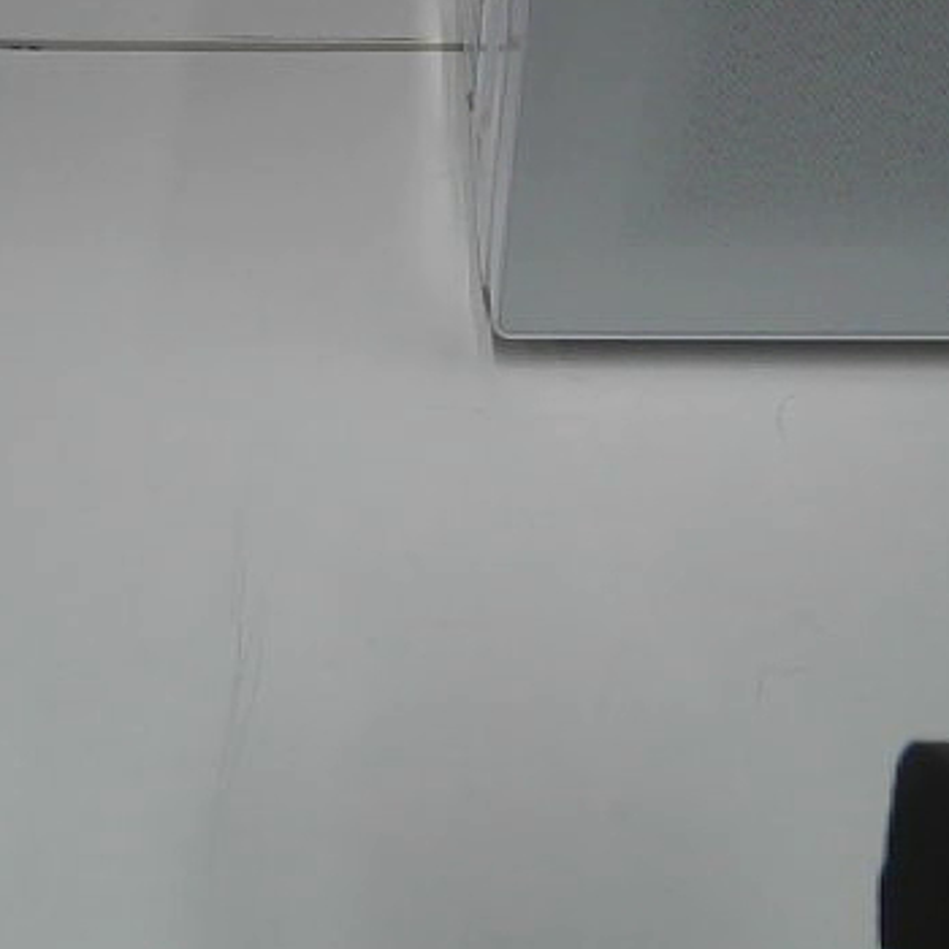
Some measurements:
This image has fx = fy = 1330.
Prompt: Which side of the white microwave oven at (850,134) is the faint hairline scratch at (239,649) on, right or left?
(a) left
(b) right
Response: (a) left

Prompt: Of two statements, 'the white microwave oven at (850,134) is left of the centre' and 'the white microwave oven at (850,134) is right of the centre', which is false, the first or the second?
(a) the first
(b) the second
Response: (a) the first

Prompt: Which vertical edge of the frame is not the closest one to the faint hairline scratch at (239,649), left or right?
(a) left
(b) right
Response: (b) right

